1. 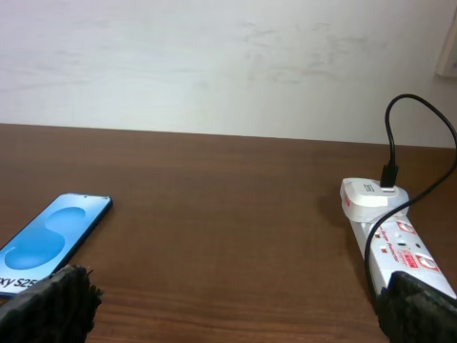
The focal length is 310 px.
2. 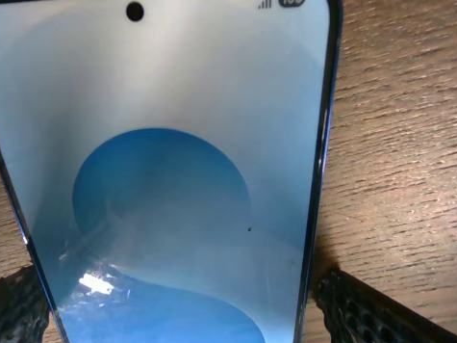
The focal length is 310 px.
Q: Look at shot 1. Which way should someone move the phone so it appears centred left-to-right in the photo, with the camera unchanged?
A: right
